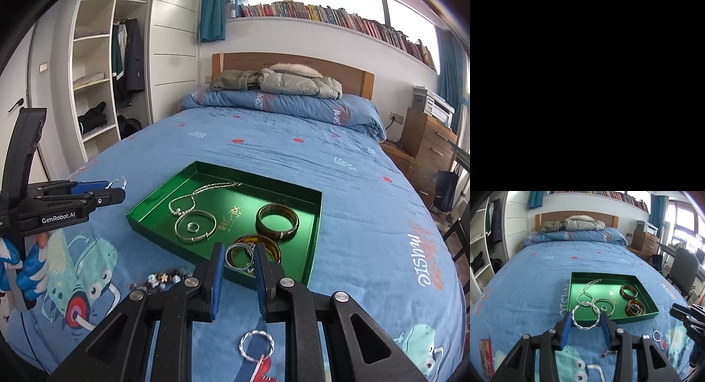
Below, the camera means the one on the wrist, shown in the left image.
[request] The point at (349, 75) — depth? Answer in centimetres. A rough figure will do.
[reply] 108 centimetres.
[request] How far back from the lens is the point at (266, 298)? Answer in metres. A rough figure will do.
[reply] 0.07 metres.
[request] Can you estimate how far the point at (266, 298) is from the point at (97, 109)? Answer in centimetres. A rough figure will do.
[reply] 154 centimetres.
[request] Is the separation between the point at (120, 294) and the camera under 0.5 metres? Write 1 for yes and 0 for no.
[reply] 1
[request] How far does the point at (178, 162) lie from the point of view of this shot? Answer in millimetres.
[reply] 485 millimetres.
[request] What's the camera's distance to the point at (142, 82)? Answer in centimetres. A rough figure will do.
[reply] 109 centimetres.
